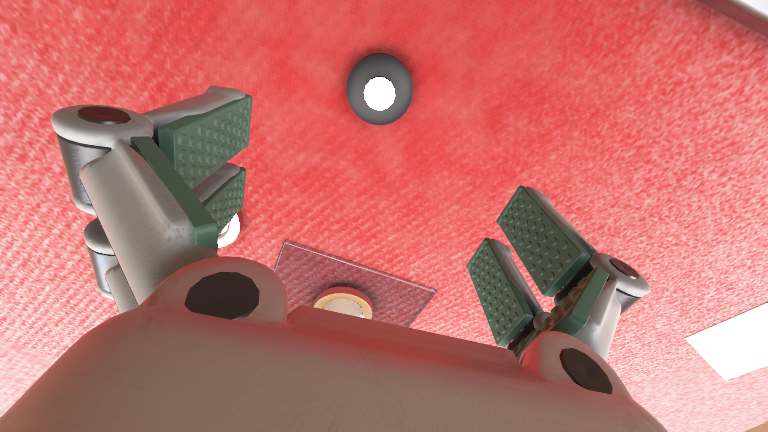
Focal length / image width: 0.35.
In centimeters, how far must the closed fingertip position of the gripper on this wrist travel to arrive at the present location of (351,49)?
23.4

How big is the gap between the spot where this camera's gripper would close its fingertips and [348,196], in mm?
265

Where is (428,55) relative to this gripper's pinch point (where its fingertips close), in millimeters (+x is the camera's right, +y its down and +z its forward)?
(49, -157, 171)

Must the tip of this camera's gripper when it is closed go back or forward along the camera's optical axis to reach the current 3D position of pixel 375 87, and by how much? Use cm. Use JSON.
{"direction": "forward", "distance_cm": 16.1}

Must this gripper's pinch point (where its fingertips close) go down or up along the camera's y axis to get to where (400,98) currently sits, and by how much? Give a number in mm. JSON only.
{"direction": "up", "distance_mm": 114}

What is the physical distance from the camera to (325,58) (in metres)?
0.30

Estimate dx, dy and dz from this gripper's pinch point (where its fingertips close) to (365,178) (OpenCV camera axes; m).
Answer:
(-0.021, -0.040, 0.246)

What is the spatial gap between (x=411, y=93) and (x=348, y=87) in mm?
66

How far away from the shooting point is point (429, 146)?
1.156ft

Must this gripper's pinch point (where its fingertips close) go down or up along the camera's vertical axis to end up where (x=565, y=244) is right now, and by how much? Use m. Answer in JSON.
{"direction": "down", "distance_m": 0.018}

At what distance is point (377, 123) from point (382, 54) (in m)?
0.07

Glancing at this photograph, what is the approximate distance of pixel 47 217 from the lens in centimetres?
40.5

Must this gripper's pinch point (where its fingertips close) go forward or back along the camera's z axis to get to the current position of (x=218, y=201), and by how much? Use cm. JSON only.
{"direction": "back", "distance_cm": 2.5}

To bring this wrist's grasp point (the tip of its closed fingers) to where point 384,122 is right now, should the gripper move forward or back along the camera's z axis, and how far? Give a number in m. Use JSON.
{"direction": "forward", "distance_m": 0.190}

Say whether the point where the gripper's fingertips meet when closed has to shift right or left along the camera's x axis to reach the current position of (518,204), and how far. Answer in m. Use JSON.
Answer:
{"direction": "right", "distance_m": 0.060}

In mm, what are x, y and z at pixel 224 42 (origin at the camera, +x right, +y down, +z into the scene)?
(-161, -175, 292)

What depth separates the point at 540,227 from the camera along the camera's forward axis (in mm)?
106

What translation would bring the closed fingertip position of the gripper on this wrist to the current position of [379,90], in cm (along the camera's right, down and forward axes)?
(-0.2, -11.7, 16.3)

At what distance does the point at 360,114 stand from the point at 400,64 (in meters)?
0.06

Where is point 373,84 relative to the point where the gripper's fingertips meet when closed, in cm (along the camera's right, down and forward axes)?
(-0.8, -12.2, 15.9)
